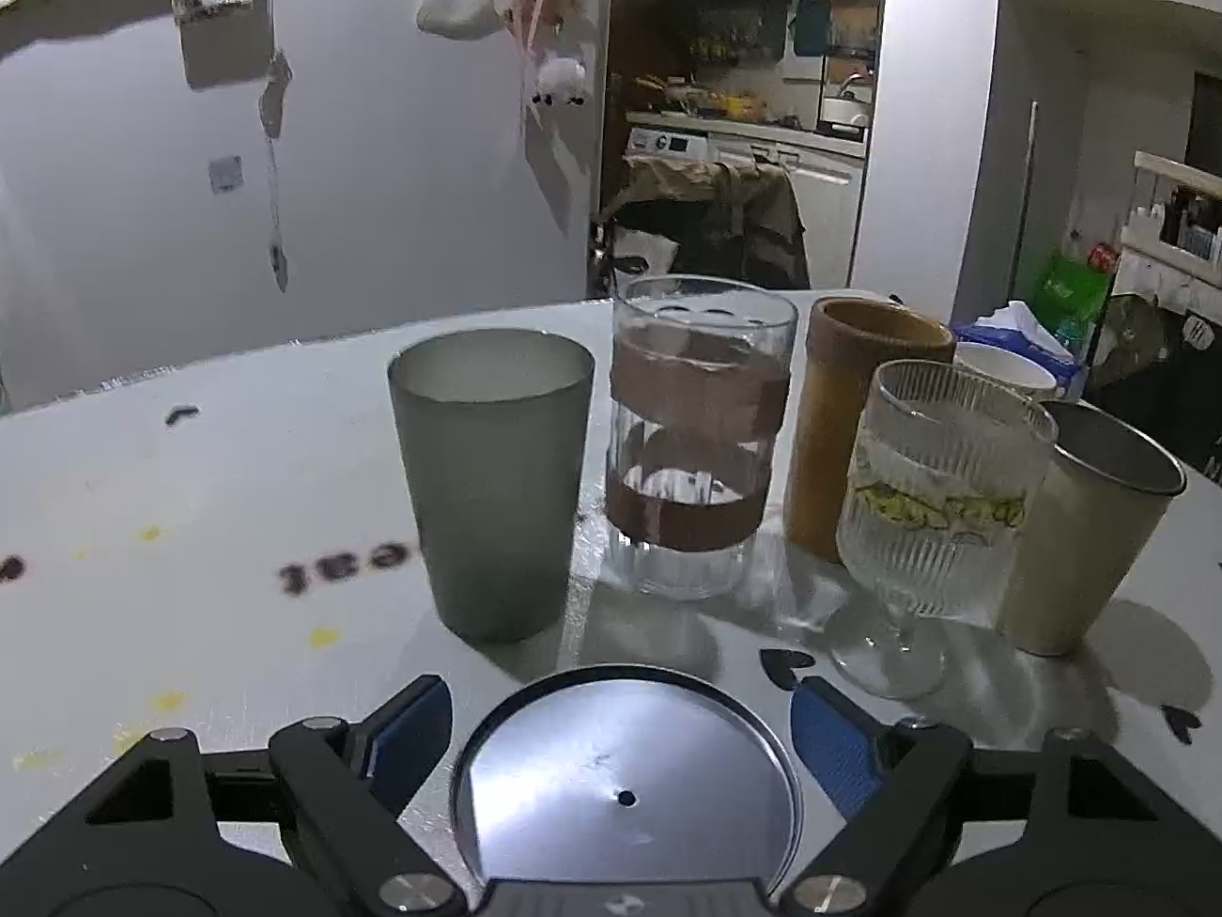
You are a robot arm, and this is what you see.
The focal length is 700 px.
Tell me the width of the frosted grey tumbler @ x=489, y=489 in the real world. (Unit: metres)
0.064 metres
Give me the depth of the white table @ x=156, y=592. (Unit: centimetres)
28.5 centimetres
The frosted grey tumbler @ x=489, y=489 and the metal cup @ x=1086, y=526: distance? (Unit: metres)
0.236 metres
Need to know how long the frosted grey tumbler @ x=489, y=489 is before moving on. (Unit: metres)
0.125 metres
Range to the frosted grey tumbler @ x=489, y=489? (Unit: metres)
0.240 metres
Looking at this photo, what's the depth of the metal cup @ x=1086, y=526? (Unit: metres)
0.240 metres
